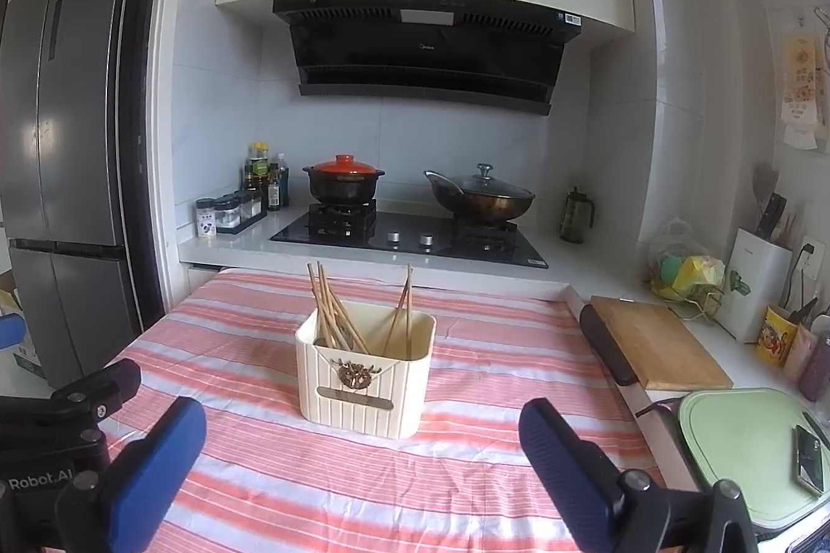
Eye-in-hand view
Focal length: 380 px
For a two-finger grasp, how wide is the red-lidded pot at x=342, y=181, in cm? That'd be about 20.0 centimetres.
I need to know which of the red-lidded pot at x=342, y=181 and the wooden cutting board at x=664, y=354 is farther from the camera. The farther one is the red-lidded pot.
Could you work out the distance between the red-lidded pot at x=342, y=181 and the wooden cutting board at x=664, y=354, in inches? About 36.0 inches apart.
